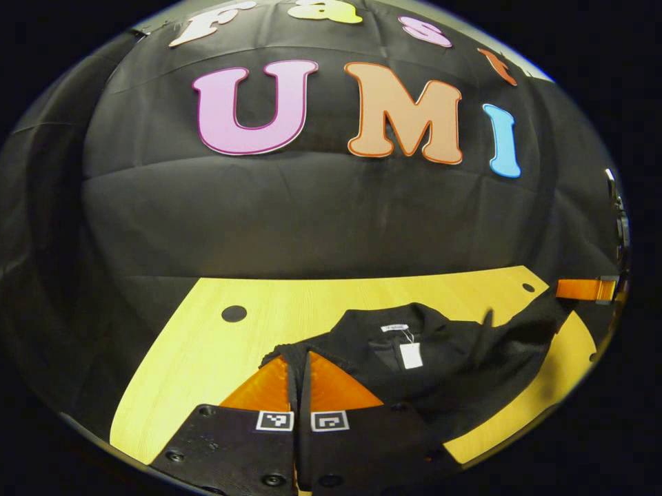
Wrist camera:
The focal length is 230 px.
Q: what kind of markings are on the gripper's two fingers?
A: Each finger has a square black-and-white fiducial-style marker on it.
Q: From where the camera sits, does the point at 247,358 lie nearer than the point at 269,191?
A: yes
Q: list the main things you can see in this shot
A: Gripper, dark garment, table, wall letters, dark backdrop
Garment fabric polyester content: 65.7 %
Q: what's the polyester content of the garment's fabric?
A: 65.7 %
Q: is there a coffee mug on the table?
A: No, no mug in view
